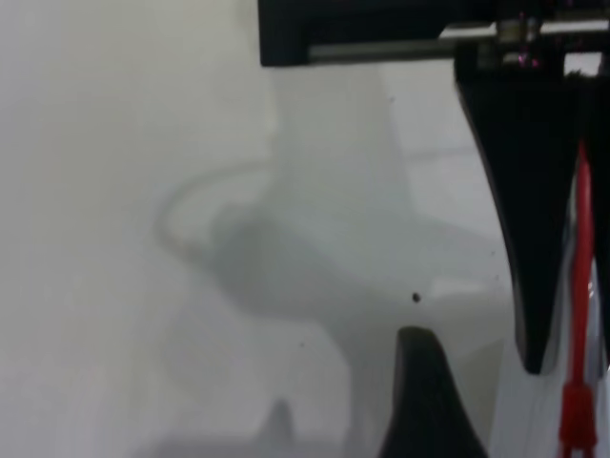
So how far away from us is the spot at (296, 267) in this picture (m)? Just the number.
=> 0.280
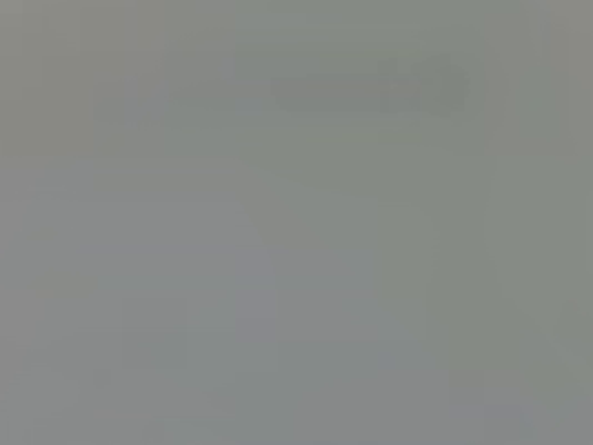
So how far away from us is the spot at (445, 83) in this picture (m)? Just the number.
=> 0.550
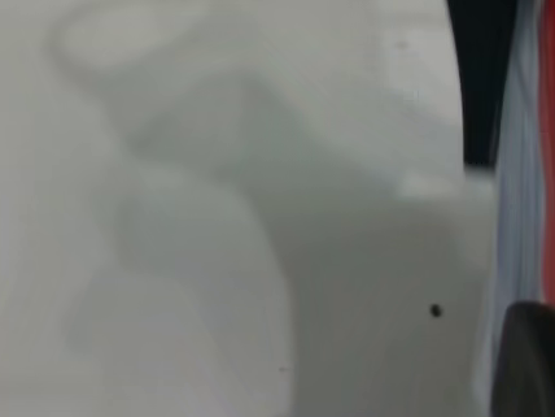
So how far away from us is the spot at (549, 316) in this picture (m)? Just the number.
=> 0.118
